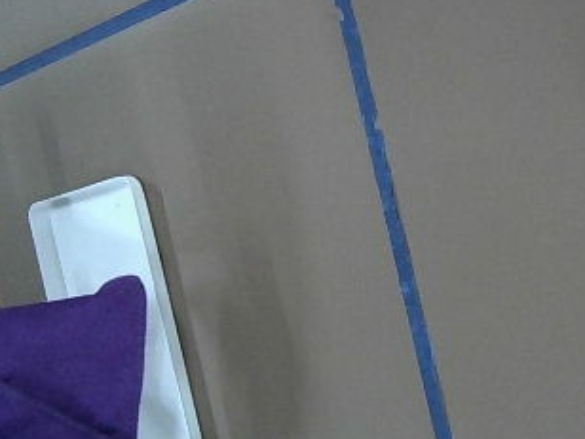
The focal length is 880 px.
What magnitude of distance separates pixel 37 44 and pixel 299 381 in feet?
0.943

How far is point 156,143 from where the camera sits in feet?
1.771

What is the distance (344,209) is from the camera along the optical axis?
45.9cm

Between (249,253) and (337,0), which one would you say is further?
(249,253)

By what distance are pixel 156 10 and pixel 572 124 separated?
264 mm

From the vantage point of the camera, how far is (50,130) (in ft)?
1.972

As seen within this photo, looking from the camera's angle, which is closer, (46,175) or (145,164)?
(145,164)

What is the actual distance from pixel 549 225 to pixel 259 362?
0.661 feet

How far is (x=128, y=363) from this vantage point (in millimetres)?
513

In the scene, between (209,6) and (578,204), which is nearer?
(578,204)

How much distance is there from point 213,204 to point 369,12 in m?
0.154

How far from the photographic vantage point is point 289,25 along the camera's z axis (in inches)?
18.17

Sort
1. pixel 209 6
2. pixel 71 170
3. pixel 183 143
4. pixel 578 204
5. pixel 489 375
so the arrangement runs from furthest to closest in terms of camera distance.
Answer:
pixel 71 170 → pixel 183 143 → pixel 209 6 → pixel 489 375 → pixel 578 204

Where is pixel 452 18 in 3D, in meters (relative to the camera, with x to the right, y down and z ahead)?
(0.075, -0.094, 0.401)

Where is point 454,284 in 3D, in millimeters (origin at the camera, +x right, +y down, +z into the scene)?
(79, 31, 424)

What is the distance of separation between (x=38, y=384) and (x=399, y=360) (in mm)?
196

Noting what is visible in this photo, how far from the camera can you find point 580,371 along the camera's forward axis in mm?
391

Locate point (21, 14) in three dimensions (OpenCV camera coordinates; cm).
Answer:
(-18.1, -13.8, 60.0)

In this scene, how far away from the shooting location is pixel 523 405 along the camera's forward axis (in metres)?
0.412

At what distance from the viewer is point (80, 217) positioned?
59.3 centimetres

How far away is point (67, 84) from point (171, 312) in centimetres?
16.5

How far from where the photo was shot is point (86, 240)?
59.3 cm

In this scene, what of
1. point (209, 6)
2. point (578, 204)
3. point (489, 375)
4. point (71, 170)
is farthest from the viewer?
point (71, 170)
